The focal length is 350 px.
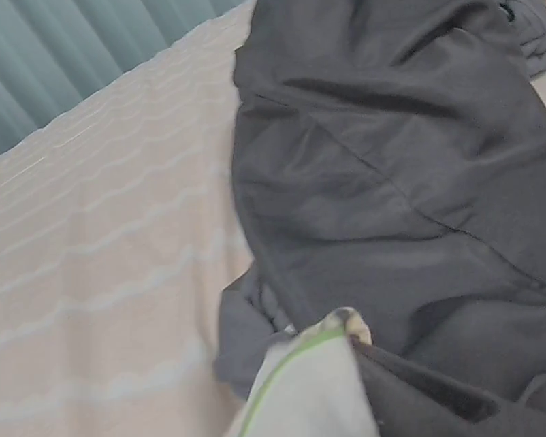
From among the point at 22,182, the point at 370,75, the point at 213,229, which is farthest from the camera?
the point at 22,182

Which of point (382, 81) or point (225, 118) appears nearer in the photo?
point (382, 81)

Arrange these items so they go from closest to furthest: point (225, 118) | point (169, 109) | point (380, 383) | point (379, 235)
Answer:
point (380, 383), point (379, 235), point (225, 118), point (169, 109)

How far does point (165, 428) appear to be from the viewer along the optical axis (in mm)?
160

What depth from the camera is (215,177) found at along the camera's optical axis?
0.301m

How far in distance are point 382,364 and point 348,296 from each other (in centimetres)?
7.3

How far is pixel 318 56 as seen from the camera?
0.763ft

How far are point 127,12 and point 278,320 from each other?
3.842 ft

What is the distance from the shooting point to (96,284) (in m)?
0.256

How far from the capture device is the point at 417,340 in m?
0.132

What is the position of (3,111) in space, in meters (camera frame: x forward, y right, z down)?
(0.934, -0.915, -0.361)

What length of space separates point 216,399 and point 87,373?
0.094 metres

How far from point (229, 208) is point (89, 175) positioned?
0.871 feet

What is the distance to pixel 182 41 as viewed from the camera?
78.5 cm

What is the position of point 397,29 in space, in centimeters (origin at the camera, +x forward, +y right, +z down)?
(21.7, 8.8, -11.7)

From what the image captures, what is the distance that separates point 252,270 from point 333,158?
0.089 metres

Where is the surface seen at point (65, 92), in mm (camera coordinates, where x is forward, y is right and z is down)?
(1009, -691, -430)

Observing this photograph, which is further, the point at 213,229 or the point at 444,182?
the point at 213,229

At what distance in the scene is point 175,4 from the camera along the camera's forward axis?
1031 mm

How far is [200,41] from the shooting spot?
0.685 metres

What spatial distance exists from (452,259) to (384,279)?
3.2 centimetres

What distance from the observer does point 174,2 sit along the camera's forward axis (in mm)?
1024

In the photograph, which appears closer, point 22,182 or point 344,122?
point 344,122
